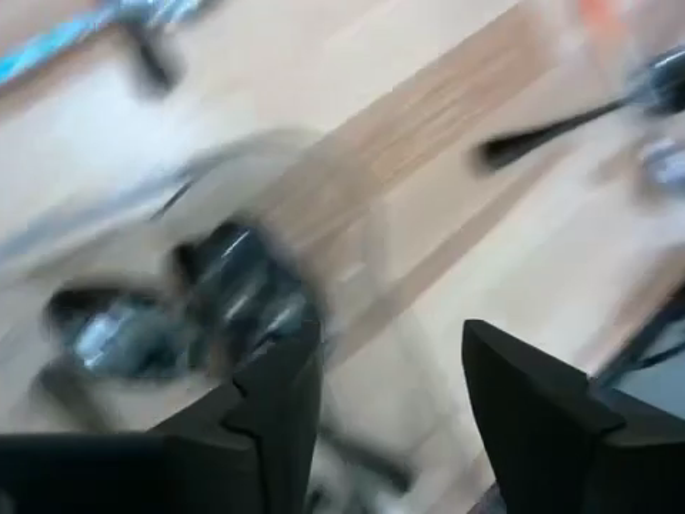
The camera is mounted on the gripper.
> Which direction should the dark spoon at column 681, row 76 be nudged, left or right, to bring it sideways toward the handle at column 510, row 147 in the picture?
Left.
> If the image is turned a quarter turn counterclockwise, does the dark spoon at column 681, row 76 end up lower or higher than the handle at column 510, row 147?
Higher.
